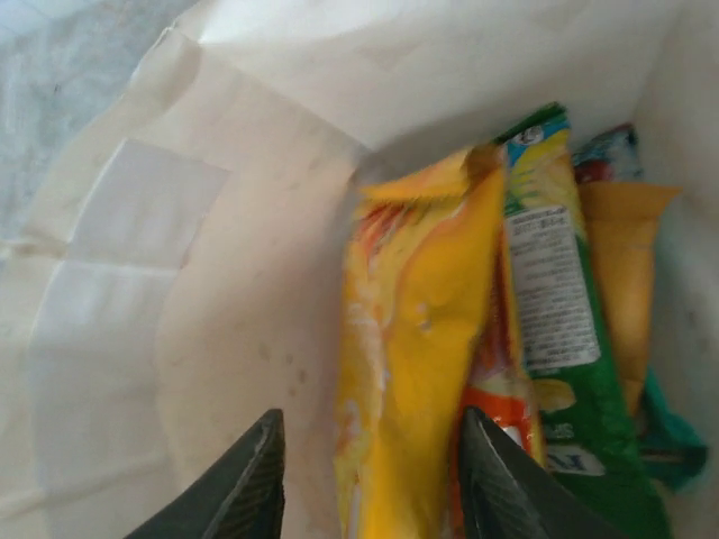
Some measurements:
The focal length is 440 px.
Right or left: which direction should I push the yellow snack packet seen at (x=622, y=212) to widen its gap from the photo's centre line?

right

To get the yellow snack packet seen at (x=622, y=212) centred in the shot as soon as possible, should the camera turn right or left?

right

